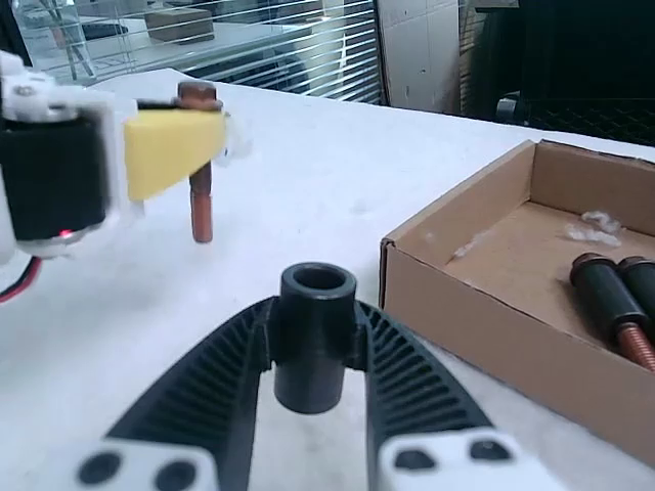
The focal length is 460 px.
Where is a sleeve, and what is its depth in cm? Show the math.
Location: (311, 363)
Edge pixels: (307, 262), (322, 412)
Apparent span = √((322 − 307)² + (412 − 262)²) = 151 px
Actual span ≈ 4.3 cm
Depth = focal length × actual span ÷ apparent span = 460 × 4.3 ÷ 151 = 13.1 cm
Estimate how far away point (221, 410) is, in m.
0.087
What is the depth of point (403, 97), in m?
1.107
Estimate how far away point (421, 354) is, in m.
0.106
